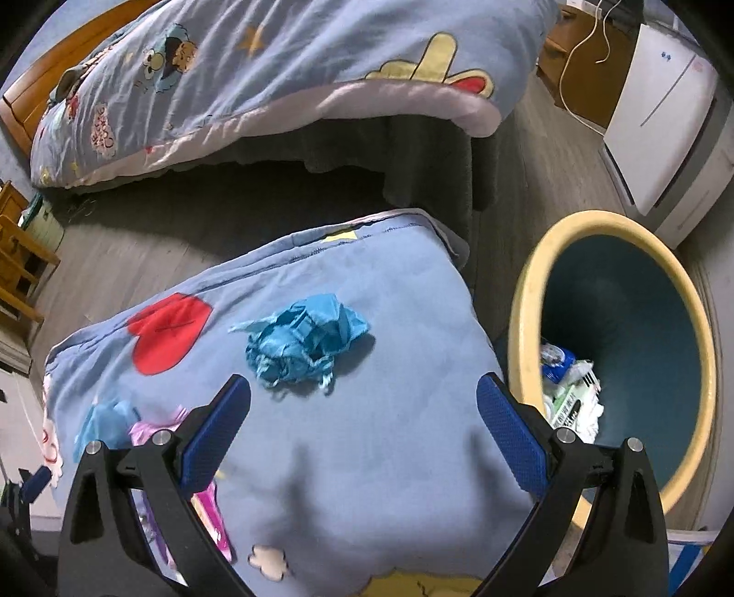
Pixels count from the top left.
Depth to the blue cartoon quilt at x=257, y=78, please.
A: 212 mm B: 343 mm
A

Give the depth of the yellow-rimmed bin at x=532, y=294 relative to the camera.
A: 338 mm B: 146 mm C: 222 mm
B

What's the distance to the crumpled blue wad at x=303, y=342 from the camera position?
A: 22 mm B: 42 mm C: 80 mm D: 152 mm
D

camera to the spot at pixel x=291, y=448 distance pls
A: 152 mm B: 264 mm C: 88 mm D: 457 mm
A

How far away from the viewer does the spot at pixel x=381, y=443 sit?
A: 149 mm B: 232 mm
A

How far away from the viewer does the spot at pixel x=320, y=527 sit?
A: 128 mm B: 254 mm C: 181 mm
A

